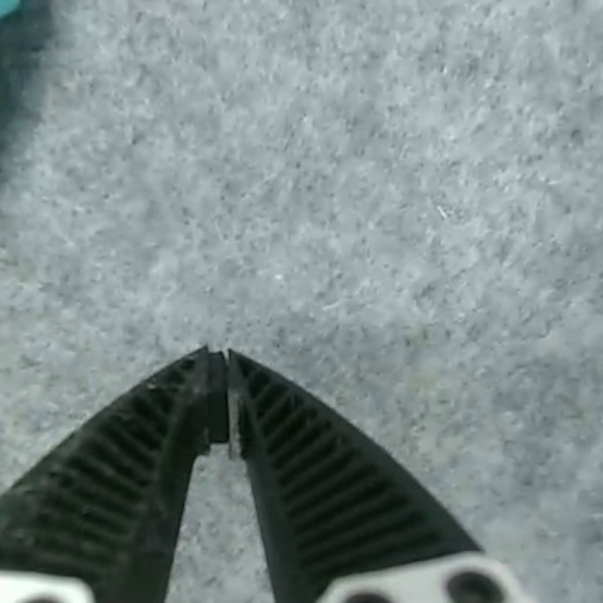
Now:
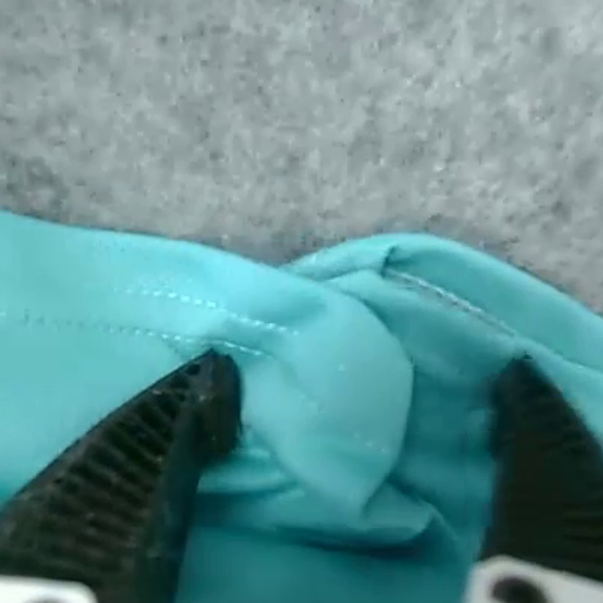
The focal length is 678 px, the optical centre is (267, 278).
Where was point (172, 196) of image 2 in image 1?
[266, 77]
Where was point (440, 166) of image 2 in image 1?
[488, 83]
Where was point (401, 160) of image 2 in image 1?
[459, 73]
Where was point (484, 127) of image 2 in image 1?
[524, 56]
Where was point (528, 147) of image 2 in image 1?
[556, 77]
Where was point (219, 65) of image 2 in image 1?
out of view
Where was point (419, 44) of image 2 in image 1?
out of view
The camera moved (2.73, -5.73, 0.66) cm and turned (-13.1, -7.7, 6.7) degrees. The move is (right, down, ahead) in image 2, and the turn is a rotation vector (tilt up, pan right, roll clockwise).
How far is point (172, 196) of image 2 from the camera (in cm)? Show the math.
Same point in image 1: (266, 77)
Lens distortion: small
With the camera's turn undone = (266, 77) rotated by (13.1, 7.7, -6.7) degrees = (327, -113)
Parallax in y = -113 - 196 = -309 px
Pixels from centre = -113 - 278 = -391 px
Depth = (focal length * move down - pixels from centre * move ahead) / parallax = (678 * (-5.73) - (-391) * 0.66) / (-309) = (-3884.94 - (-258.06)) / (-309) = -3626.88 / (-309) = 11.7 cm
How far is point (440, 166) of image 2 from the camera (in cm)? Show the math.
Same point in image 1: (488, 83)
Lens distortion: small
With the camera's turn undone = (488, 83) rotated by (13.1, 7.7, -6.7) degrees = (586, -153)
Parallax in y = -153 - 166 = -319 px
Pixels from centre = -153 - 278 = -431 px
Depth = (focal length * move down - pixels from centre * move ahead) / parallax = (678 * (-5.73) - (-431) * 0.66) / (-319) = (-3884.94 - (-284.46)) / (-319) = -3600.48 / (-319) = 11.3 cm
